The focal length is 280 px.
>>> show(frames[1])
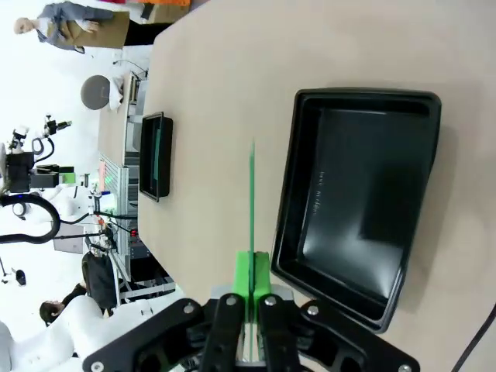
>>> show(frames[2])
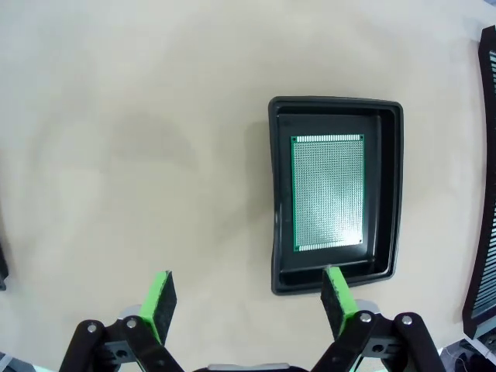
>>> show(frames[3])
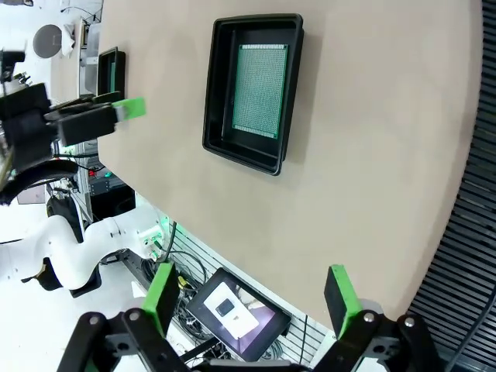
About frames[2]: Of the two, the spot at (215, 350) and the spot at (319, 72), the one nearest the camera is the spot at (319, 72).
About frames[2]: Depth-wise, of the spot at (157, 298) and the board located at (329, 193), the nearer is the spot at (157, 298).
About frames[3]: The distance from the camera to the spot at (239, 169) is 16.0 inches.
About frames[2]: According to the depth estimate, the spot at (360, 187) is 11.2 inches from the camera.
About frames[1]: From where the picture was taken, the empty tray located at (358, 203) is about 9.4 inches away.
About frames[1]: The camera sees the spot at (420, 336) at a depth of 7.3 inches.
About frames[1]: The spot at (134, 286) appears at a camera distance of 86.9 inches.
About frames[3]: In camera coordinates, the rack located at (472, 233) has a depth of 7.6 inches.
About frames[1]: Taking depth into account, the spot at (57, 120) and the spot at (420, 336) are 129.3 inches apart.
